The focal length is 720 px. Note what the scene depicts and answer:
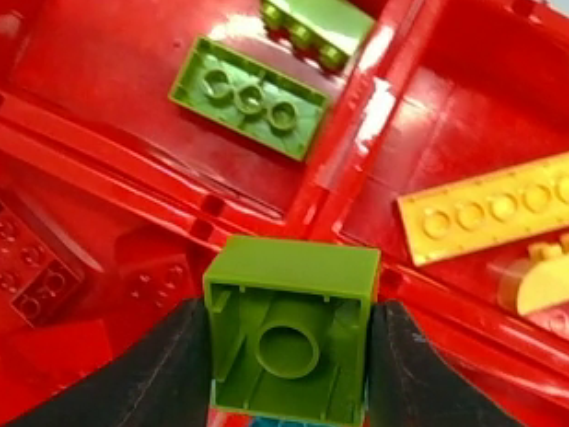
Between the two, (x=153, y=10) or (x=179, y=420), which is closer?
(x=179, y=420)

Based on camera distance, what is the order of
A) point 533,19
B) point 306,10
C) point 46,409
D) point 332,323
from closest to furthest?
point 46,409, point 332,323, point 533,19, point 306,10

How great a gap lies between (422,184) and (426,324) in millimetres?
92

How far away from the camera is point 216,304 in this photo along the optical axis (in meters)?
0.14

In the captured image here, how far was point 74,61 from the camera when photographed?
0.34m

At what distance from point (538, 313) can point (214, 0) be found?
210 millimetres

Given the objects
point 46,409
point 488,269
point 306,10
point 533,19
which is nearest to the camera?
point 46,409

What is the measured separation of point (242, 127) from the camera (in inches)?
12.72

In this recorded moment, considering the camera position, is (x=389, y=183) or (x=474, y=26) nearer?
(x=474, y=26)

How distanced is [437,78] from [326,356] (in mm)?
222

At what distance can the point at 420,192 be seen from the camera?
1.100 ft

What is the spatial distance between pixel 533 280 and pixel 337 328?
0.19 m

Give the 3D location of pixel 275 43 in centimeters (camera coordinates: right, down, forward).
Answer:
(-0.4, -7.8, 33.4)

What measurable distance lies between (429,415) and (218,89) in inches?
10.09

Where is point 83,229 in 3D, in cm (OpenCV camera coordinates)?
(-9.3, 0.7, 33.7)

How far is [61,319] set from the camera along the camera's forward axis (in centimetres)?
32.6

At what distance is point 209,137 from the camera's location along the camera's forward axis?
33.5 centimetres

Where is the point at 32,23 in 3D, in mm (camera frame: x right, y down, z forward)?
(-115, -87, 333)

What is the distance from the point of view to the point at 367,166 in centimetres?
26.2

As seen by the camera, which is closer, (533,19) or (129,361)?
(129,361)

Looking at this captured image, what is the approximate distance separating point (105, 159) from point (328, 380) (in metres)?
0.15

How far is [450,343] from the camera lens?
0.26 m

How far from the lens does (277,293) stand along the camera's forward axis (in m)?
0.14
